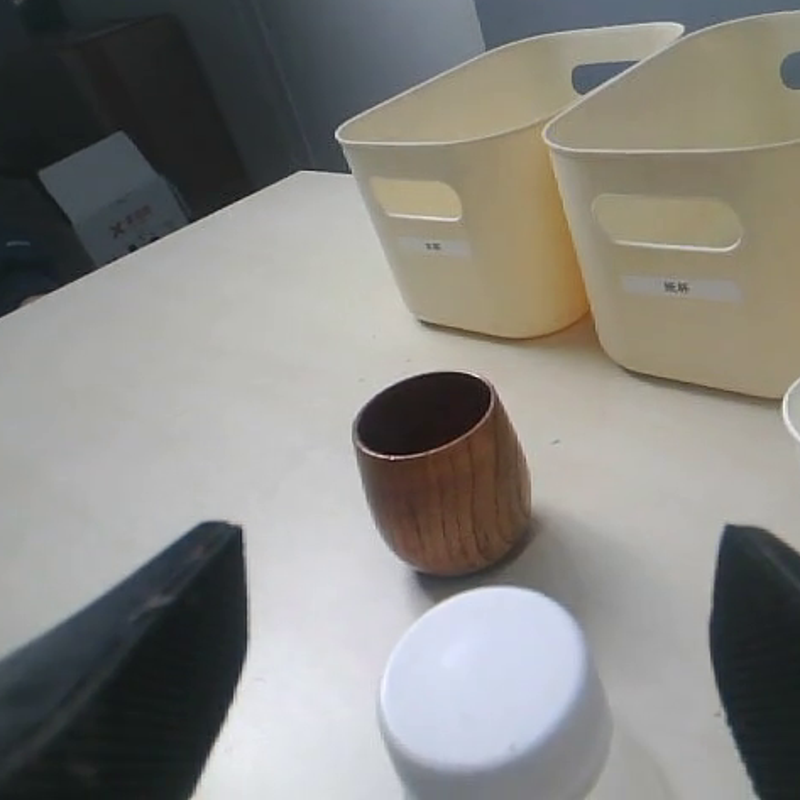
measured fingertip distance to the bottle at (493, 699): 3.4 centimetres
